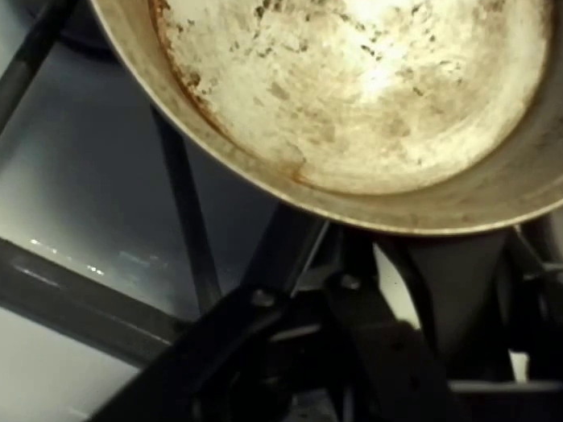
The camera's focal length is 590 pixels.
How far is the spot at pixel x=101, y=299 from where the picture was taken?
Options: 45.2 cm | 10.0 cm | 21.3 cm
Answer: 21.3 cm
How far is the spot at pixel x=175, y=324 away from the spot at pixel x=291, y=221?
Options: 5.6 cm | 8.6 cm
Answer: 5.6 cm
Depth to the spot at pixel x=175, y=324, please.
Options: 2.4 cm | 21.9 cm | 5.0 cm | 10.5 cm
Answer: 21.9 cm
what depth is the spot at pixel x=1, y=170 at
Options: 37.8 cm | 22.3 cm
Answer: 22.3 cm
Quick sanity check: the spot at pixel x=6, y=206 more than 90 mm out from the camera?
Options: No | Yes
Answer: Yes
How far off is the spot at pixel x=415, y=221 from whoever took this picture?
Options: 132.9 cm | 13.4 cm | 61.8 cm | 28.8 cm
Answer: 13.4 cm
